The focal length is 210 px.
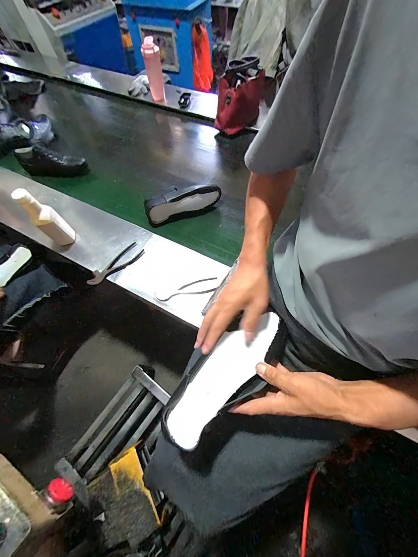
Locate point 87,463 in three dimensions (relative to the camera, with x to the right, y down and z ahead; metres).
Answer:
(-0.490, 0.745, 0.841)

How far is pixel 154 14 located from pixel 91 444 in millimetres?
2896

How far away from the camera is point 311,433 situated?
0.374 m

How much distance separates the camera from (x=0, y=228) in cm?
99.4

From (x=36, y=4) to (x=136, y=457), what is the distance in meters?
2.837

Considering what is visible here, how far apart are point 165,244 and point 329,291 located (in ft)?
1.869

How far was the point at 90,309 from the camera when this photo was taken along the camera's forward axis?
3.697 feet

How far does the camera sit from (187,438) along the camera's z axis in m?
0.445

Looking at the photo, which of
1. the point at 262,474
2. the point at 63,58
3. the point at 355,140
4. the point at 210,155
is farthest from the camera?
the point at 63,58

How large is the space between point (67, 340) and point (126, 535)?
2.664 feet

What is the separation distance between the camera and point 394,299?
0.730ft

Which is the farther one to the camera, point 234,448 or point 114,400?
point 114,400

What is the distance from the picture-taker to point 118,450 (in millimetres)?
861

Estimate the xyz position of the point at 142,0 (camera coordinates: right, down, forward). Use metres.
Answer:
(-0.493, -2.060, 1.547)

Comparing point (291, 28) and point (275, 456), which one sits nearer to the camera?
point (275, 456)

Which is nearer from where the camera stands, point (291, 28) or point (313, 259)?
point (313, 259)

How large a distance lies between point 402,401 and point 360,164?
31.1 cm

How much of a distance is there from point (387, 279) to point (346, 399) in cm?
18.5

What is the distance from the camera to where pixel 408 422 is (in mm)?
269

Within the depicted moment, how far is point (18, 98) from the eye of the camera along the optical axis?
1.359m

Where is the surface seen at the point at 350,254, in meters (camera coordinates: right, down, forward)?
(0.160, -0.027, 0.237)

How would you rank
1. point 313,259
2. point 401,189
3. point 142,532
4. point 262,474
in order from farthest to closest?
1. point 142,532
2. point 262,474
3. point 313,259
4. point 401,189

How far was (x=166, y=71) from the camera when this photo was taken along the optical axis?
6.024 ft
